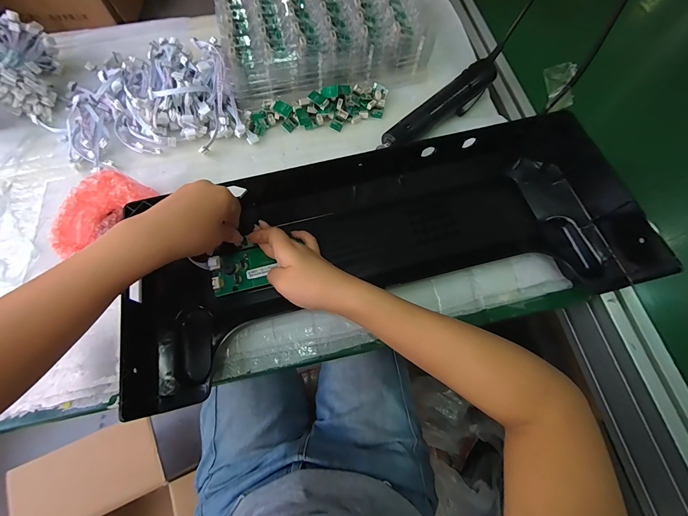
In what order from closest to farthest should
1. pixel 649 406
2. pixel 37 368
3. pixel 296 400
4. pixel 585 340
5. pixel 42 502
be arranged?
pixel 37 368, pixel 649 406, pixel 585 340, pixel 296 400, pixel 42 502

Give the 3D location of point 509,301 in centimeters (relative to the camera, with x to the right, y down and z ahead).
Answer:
(18.4, 4.8, 35.3)

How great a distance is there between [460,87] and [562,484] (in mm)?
433

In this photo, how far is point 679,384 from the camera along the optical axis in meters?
0.33

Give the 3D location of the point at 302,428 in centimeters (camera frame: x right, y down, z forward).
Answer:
(-6.9, 27.8, 51.6)

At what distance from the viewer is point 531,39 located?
951mm

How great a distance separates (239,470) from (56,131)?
542 mm

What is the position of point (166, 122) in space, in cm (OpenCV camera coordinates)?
(-23.8, -18.2, 40.7)

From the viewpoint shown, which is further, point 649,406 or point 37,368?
point 649,406

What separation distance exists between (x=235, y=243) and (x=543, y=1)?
1.14m

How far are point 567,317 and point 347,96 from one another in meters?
0.41

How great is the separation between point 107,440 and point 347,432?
677 millimetres

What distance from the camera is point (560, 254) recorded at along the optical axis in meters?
0.36

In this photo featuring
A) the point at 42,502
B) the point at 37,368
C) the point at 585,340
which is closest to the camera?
the point at 37,368

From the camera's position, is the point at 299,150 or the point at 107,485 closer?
the point at 299,150

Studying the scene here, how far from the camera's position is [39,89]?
41.2 centimetres

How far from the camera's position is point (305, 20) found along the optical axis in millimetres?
425

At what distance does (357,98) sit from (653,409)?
48.7 centimetres

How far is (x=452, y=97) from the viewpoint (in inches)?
16.37

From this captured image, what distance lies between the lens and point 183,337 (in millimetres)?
320

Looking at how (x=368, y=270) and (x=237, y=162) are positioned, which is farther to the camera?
(x=237, y=162)

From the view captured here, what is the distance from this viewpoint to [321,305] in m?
0.28

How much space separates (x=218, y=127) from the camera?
407mm
